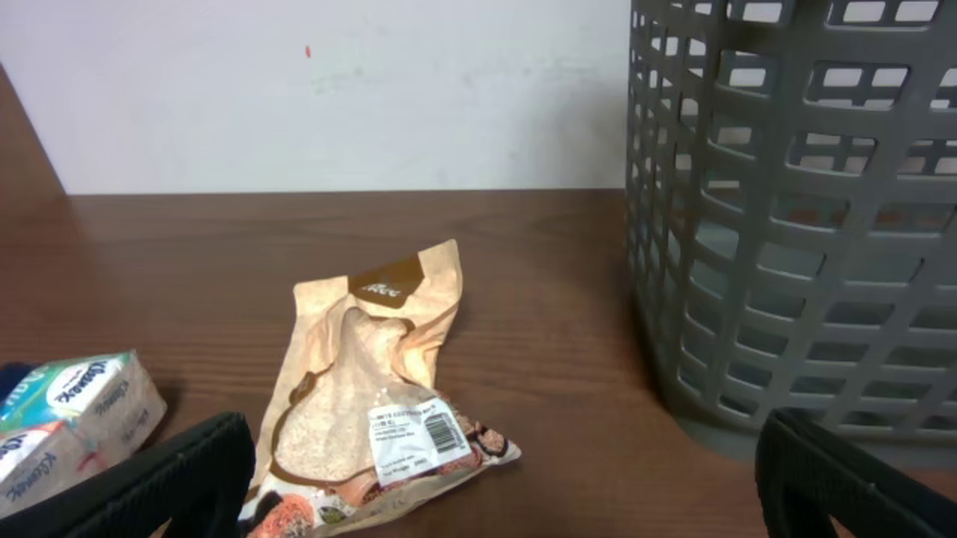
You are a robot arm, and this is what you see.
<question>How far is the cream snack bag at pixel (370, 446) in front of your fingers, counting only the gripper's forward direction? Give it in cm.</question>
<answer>11.8 centimetres</answer>
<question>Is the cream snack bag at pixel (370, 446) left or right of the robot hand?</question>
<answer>left</answer>
